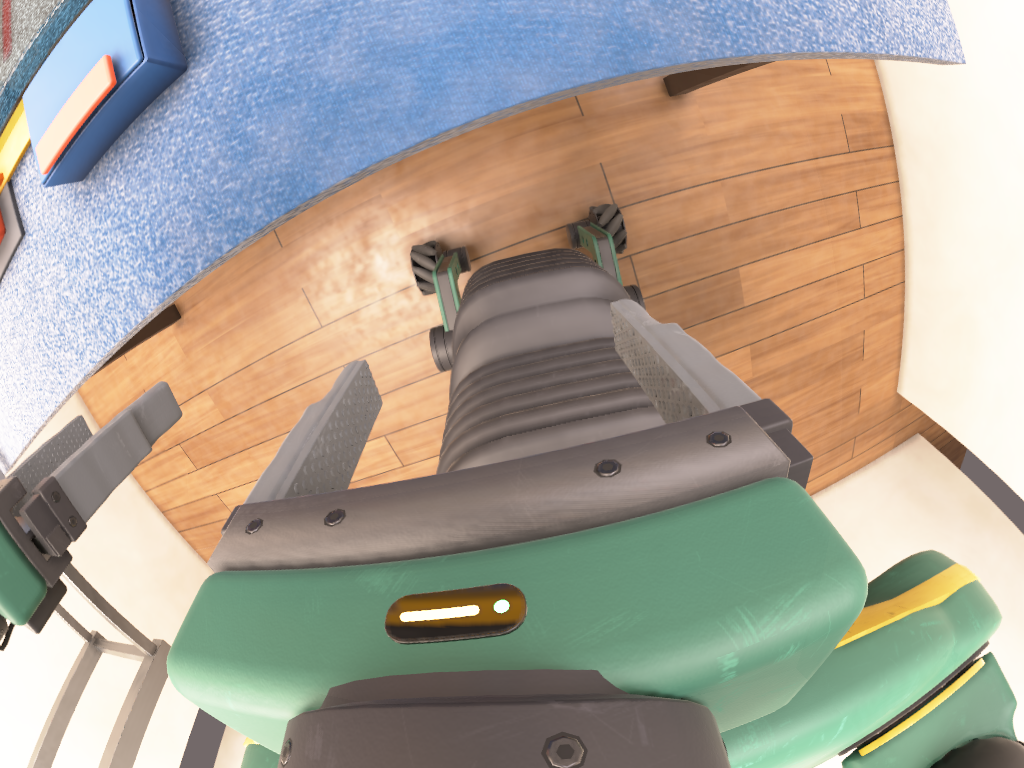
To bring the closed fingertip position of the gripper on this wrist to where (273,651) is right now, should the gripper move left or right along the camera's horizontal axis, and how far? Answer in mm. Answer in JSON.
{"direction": "left", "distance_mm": 25}

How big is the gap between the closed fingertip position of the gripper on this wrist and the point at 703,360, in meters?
0.097

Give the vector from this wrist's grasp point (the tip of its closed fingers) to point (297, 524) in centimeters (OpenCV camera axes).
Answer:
(-3.2, 4.0, -11.4)

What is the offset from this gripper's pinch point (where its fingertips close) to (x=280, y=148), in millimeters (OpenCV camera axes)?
(-150, -149, 42)

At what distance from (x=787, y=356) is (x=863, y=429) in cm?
64.1

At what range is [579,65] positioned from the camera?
0.214 m

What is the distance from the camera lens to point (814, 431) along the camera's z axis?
4.121 feet

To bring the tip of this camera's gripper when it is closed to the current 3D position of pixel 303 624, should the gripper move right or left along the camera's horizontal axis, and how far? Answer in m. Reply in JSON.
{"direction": "left", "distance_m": 0.021}

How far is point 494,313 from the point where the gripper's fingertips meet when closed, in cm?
31.9

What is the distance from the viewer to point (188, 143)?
21.4cm

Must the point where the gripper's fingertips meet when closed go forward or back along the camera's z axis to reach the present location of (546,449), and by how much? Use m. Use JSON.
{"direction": "forward", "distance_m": 0.155}

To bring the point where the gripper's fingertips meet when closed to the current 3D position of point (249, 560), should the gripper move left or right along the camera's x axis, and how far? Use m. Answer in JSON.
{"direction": "left", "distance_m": 0.040}

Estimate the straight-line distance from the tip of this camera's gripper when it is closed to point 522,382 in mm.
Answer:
227

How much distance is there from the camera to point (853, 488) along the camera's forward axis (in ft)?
4.332

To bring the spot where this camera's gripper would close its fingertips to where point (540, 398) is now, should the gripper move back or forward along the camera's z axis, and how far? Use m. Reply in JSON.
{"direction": "forward", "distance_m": 0.194}

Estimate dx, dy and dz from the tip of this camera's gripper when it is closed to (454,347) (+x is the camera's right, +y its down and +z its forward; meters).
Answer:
(-0.062, -0.032, 0.334)

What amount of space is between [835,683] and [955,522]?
1.832 m

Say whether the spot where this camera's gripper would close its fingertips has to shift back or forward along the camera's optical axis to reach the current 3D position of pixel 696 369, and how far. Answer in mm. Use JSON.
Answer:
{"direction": "back", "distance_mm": 75}

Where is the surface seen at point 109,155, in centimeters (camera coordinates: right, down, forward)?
(-34.5, -19.6, 20.2)

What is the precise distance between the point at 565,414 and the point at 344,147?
0.266 meters
